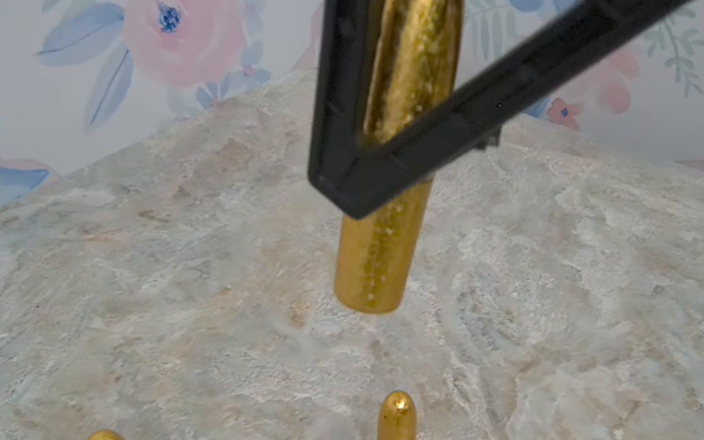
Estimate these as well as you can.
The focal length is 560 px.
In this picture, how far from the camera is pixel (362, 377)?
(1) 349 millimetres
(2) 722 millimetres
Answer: (1)
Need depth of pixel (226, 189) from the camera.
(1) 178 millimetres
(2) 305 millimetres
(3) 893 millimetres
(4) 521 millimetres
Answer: (4)
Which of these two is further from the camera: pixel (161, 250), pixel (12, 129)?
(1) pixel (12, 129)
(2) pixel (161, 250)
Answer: (1)
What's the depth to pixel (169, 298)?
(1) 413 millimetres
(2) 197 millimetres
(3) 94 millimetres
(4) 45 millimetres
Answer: (1)
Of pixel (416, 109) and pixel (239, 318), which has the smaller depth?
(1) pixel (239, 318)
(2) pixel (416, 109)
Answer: (2)
